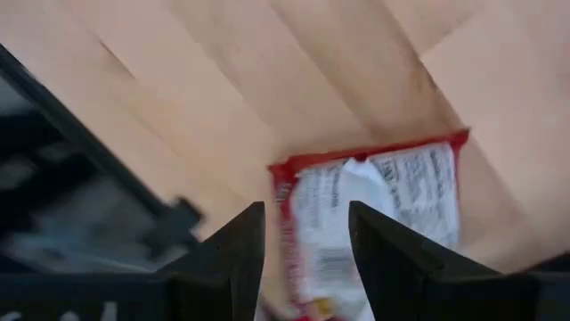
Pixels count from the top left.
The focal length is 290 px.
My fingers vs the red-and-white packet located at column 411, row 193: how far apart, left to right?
right by 6.1cm
